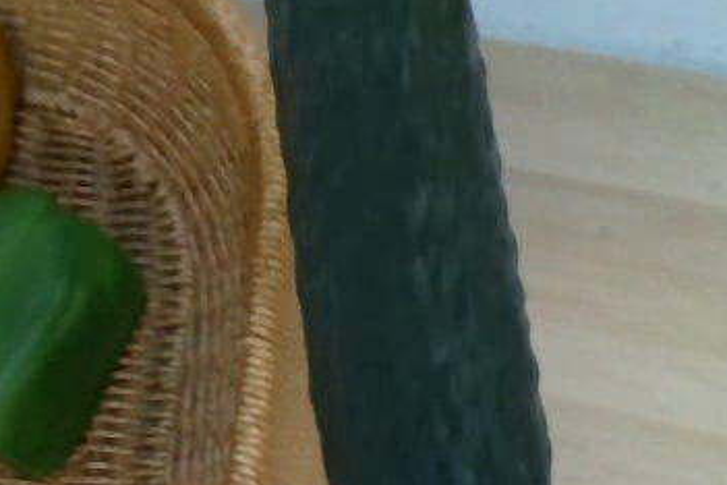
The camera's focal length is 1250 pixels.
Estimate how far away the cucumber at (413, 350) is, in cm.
17.5
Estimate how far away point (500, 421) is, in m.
0.163
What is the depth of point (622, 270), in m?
0.396
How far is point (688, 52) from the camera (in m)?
0.421
